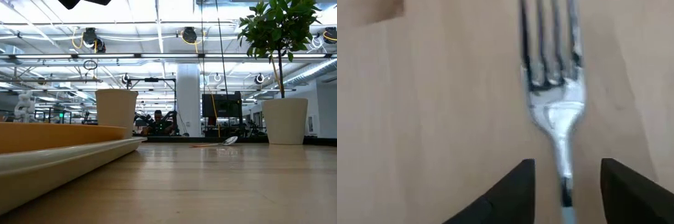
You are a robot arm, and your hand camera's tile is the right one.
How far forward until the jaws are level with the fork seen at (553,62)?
That'd be 37 mm.
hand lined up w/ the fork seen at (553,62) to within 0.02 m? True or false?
false
